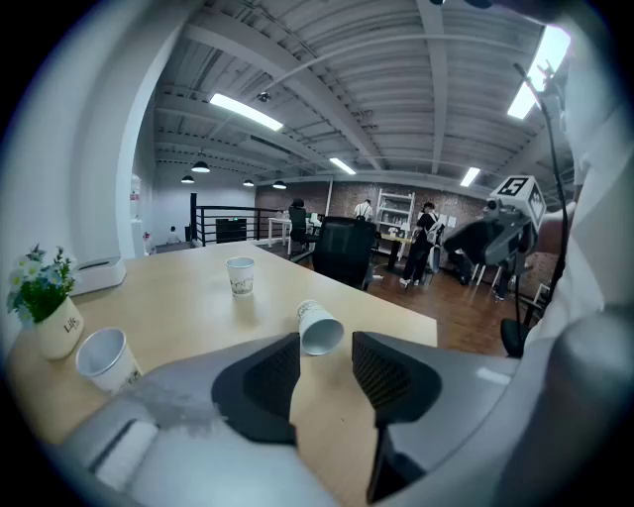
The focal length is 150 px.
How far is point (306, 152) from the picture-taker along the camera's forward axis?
3.635m

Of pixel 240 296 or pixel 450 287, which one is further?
pixel 450 287

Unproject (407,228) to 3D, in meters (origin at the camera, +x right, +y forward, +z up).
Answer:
(2.213, 3.450, 0.729)

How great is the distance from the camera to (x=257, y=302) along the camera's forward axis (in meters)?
0.320

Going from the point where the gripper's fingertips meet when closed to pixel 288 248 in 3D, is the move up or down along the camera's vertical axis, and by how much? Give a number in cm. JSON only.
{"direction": "up", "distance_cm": 24.5}

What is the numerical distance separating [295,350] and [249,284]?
29.8 centimetres

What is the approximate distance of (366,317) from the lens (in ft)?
1.027

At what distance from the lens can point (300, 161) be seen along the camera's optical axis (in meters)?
4.310

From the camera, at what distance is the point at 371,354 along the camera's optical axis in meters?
0.083

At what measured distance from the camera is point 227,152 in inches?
129.47

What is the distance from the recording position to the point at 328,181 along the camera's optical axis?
483.9cm

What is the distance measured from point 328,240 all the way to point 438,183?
14.217 feet

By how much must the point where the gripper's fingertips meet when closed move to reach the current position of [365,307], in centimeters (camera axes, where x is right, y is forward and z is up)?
(10.3, 24.1, -7.2)

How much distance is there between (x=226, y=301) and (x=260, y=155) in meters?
5.206

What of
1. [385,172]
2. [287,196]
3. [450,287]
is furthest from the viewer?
[287,196]

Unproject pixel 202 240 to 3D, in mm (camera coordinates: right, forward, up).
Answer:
(-2539, 2748, 365)

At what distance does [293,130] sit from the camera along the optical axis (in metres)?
2.798

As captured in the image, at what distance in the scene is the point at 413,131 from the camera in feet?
6.896

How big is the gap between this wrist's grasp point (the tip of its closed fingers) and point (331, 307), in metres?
0.241

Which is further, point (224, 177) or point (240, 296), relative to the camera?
point (224, 177)

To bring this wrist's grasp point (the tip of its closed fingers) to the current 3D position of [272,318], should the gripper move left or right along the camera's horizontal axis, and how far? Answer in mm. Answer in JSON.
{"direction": "left", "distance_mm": 102}

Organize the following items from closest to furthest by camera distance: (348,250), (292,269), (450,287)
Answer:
1. (292,269)
2. (348,250)
3. (450,287)

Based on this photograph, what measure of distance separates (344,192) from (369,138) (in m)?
2.017

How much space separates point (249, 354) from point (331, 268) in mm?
1212

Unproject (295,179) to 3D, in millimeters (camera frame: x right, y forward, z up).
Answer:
(-934, 5323, 2964)

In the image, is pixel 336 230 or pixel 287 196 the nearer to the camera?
pixel 336 230

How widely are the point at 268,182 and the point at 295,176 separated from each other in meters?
1.153
